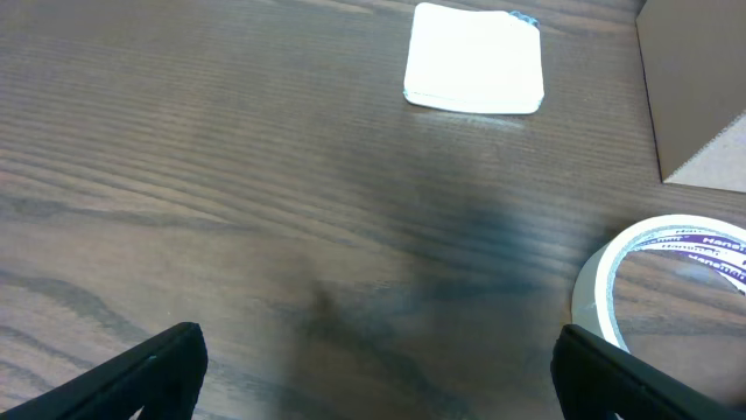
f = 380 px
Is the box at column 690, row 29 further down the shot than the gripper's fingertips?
No.
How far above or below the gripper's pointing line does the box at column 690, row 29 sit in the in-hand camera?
That's 0.071m up, gripper frame.
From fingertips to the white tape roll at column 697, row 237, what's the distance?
Estimated at 0.160m.
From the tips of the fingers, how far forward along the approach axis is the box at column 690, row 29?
0.144m ahead.
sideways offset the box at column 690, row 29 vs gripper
0.162m to the right or so.
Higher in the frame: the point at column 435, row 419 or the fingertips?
The fingertips are higher in the frame.
